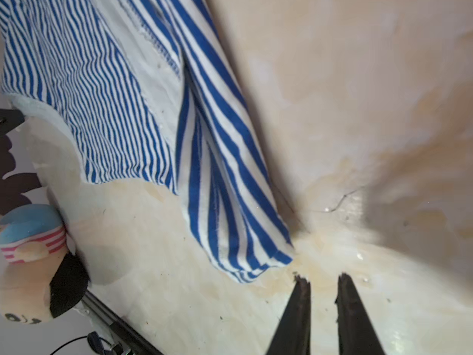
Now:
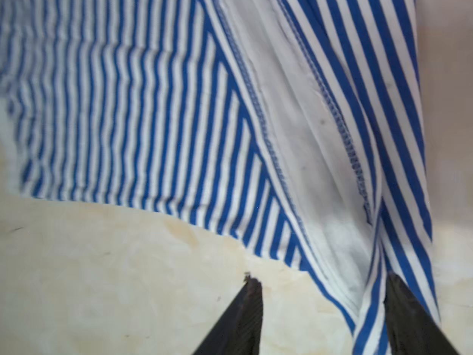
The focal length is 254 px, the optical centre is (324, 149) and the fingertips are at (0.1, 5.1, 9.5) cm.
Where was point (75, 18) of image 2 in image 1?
[67, 57]
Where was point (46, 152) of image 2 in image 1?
[90, 152]
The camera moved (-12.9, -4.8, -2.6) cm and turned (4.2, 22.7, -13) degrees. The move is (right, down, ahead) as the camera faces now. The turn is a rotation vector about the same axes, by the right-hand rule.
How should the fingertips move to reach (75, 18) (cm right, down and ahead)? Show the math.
In image 1: (67, 57)
Lens distortion: small
With the camera's turn undone = (67, 57) rotated by (-4.2, -22.7, 13) degrees = (-209, -95)
Parallax in x = -209 - 75 = -284 px
Pixels from centre = -209 - 324 = -533 px
Depth = (focal length × move right - pixels from centre × move ahead) / parallax = (254 × (-12.9) - (-533) × (-2.6)) / (-284) = (-3276.6 - 1385.8) / (-284) = -4662.4 / (-284) = 16.4 cm
Right of the camera ≈ -16.1 cm
Down from the camera ≈ -7.9 cm
From the fingertips = (right, down, depth) - fingertips = (-16.1, -7.9, 16.4) - (0.1, 5.1, 9.5) = (-16.2, -13.0, 6.9) cm
Would closing now pinch that exact spot? no
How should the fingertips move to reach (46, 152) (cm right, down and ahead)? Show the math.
In image 1: (90, 152)
Lens distortion: small
With the camera's turn undone = (90, 152) rotated by (-4.2, -22.7, 13) degrees = (-215, 71)
Parallax in x = -215 - 46 = -261 px
Pixels from centre = -215 - 324 = -539 px
Depth = (focal length × move right - pixels from centre × move ahead) / parallax = (254 × (-12.9) - (-539) × (-2.6)) / (-261) = (-3276.6 - 1401.4) / (-261) = -4678 / (-261) = 17.9 cm
Right of the camera = (x - centre x) × depth / focal length = (46 - 324) × 17.9 / 254 = -19.6 cm
Down from the camera = (y - centre y) × depth / focal length = (152 - 149) × 17.9 / 254 = 0.2 cm
From the fingertips = (right, down, depth) - fingertips = (-19.6, 0.2, 17.9) - (0.1, 5.1, 9.5) = (-19.7, -4.9, 8.4) cm
Would closing now pinch that exact spot? no
